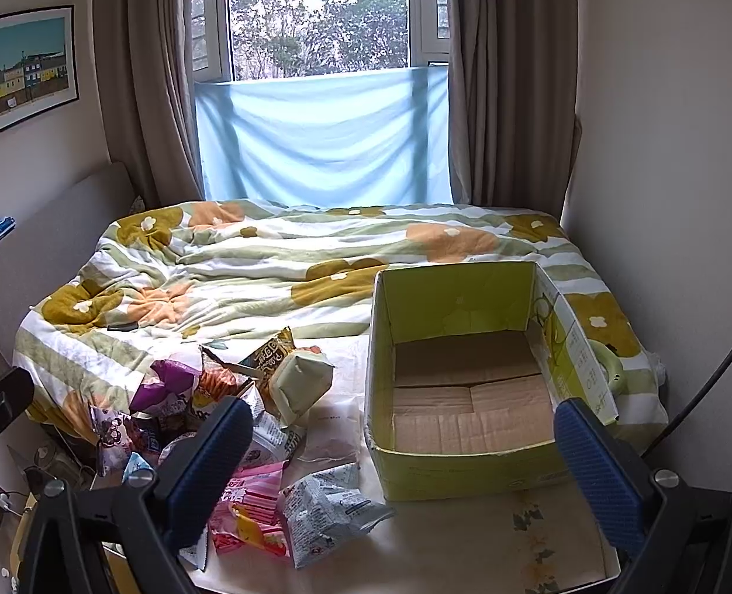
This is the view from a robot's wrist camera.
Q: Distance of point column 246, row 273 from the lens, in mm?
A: approx. 1146 mm
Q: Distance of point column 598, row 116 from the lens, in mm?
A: approx. 1031 mm
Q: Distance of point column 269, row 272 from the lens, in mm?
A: approx. 1136 mm
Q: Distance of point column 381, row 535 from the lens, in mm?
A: approx. 337 mm
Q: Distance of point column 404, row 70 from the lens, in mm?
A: approx. 1382 mm
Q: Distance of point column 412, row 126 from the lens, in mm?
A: approx. 1533 mm
